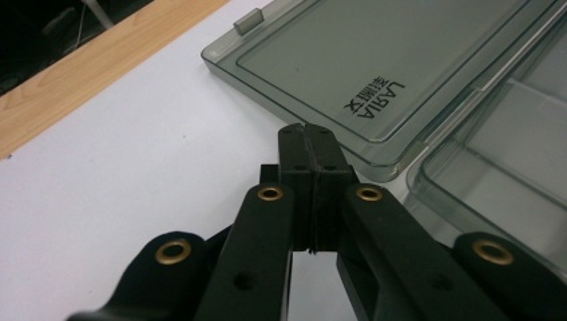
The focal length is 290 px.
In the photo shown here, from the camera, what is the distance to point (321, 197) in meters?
0.083

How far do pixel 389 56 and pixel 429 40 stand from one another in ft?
0.085

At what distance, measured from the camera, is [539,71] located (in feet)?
0.439

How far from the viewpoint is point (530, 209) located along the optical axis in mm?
115

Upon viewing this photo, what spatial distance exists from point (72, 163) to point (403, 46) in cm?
20.0

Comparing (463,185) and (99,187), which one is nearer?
(463,185)

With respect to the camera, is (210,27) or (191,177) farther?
(210,27)

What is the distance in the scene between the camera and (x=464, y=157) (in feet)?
0.424

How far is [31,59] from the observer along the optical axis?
1.238m

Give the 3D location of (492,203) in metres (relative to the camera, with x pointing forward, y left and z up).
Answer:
(0.118, -0.086, -0.018)

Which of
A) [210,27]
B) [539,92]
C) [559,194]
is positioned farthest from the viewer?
[210,27]

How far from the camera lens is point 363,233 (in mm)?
65

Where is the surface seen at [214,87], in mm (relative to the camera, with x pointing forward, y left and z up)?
(176, 42, 44)

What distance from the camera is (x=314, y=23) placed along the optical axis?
0.190 meters

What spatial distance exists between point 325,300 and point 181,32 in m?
0.231

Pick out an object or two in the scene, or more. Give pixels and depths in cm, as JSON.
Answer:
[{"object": "lid", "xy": [348, 60], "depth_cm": 16.9}]

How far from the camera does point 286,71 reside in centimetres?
17.0

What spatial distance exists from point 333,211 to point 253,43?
138mm
